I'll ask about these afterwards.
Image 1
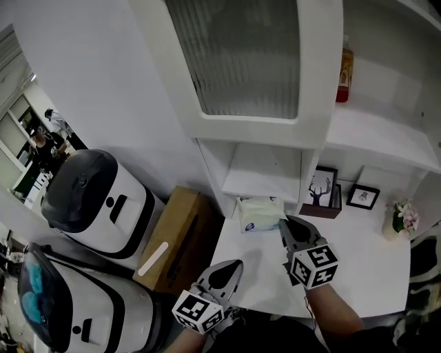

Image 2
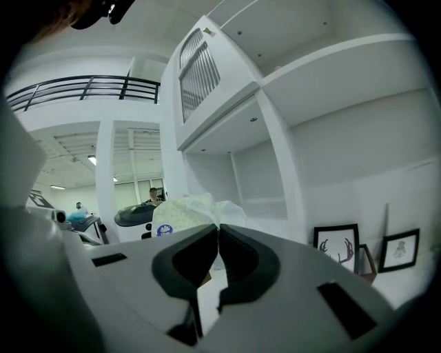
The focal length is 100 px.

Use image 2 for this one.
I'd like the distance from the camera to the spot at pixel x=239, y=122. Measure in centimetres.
20.4cm
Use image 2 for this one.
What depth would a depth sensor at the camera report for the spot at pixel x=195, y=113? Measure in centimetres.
23.8cm
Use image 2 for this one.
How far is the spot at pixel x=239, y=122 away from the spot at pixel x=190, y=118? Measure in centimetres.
13.8cm
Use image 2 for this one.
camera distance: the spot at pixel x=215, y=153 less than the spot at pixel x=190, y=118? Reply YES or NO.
NO
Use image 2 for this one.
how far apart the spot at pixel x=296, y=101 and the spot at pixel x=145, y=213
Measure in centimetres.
97.8cm
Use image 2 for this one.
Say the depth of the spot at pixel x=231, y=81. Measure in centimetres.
15.0cm
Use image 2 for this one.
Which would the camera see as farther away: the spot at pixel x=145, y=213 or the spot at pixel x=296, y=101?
The spot at pixel x=145, y=213
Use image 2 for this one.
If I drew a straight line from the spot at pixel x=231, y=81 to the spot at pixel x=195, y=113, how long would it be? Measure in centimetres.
12.3cm
